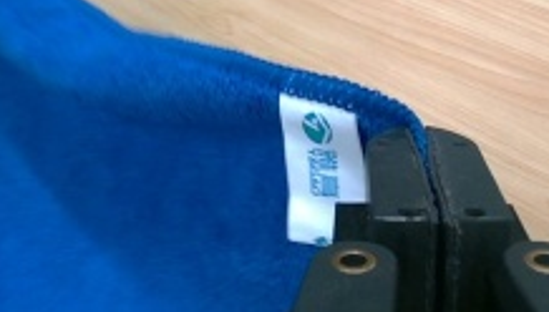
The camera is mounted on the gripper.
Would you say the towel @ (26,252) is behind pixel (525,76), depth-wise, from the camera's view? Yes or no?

No.

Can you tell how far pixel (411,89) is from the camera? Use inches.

~13.0 inches.

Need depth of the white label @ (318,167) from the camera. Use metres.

~0.148 metres.

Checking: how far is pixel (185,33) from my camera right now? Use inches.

~15.4 inches.

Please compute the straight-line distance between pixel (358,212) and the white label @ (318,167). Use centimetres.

~5.8 centimetres.

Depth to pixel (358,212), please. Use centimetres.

~9.0 centimetres.

